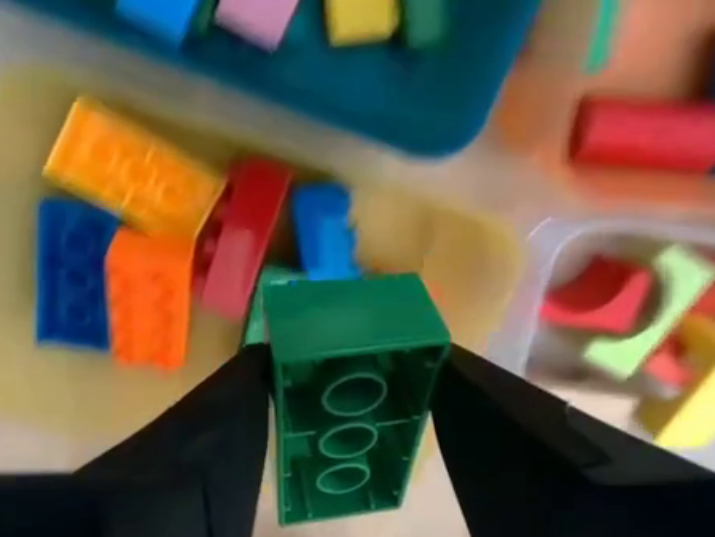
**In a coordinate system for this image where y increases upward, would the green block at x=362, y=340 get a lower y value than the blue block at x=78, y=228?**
yes

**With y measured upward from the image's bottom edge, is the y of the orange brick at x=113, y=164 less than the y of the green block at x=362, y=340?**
no

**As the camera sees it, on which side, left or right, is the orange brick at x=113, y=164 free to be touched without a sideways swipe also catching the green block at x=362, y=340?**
left

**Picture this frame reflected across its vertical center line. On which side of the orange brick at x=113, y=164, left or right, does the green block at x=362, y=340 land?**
left

